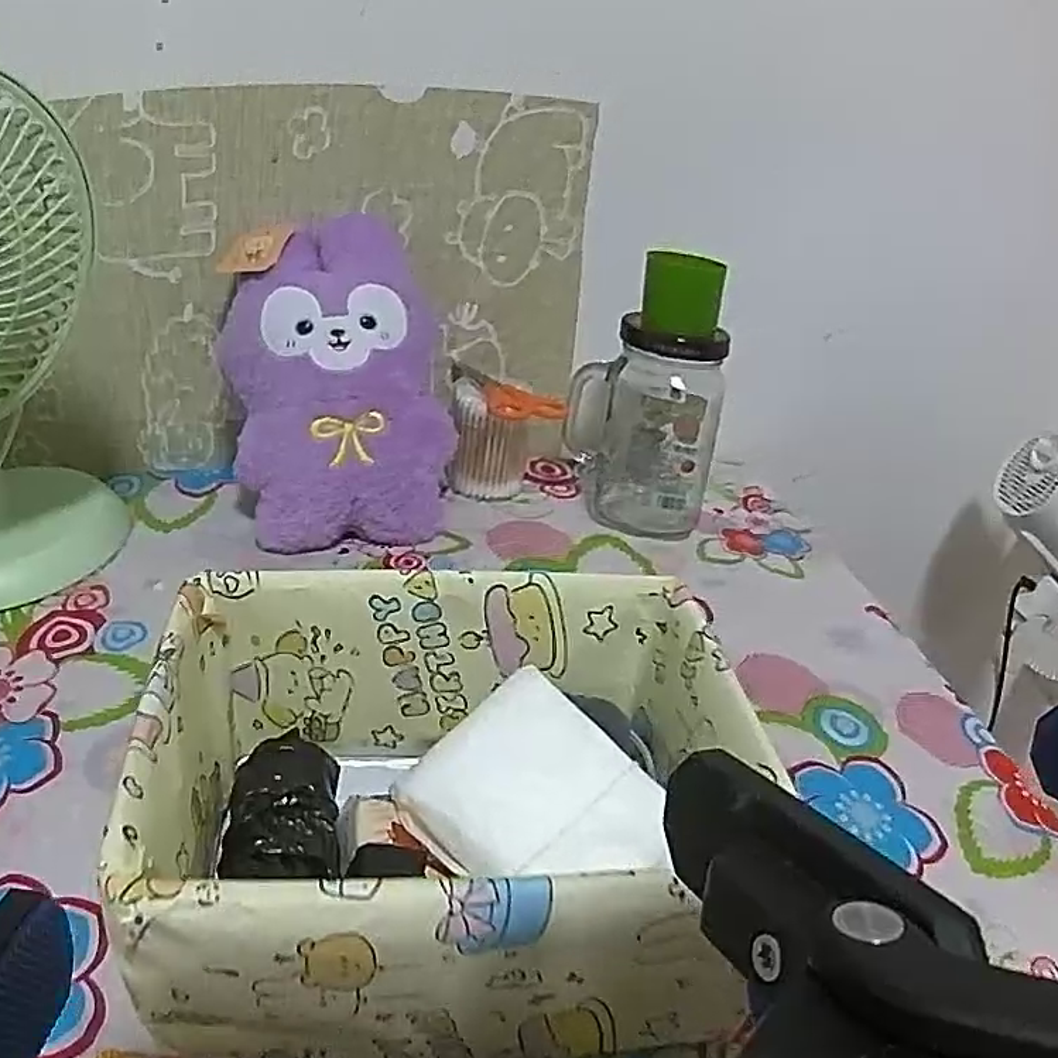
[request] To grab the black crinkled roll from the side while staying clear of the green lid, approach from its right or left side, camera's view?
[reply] left
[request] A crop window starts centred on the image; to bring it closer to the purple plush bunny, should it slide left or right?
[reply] left
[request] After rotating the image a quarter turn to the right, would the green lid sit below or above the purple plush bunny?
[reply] below
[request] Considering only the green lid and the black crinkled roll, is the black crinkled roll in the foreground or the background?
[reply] the foreground
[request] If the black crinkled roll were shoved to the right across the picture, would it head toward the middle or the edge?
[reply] the middle
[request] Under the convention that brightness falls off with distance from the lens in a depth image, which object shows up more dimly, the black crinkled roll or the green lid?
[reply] the green lid
